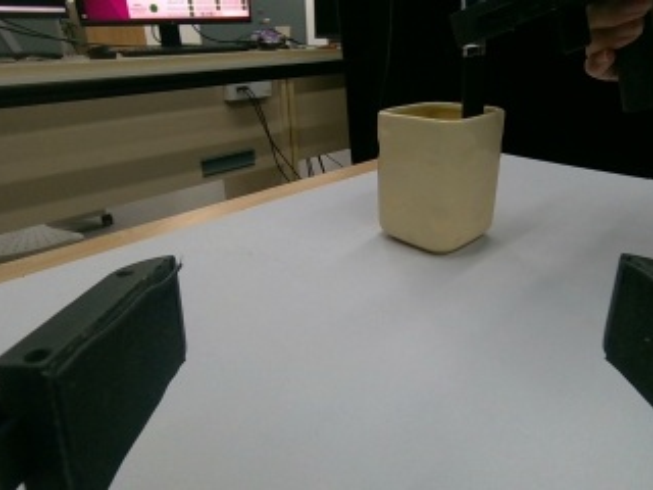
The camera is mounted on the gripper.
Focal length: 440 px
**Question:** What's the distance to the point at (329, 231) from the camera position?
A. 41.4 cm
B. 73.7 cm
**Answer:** A.

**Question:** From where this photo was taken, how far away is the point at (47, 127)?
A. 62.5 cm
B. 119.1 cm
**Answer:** B.

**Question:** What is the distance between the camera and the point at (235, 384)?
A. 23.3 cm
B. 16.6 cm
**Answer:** A.

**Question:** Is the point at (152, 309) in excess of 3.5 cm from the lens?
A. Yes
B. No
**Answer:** A.

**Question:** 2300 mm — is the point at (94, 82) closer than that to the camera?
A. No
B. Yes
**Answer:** B.

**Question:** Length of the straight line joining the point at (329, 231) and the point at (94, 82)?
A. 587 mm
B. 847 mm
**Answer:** B.

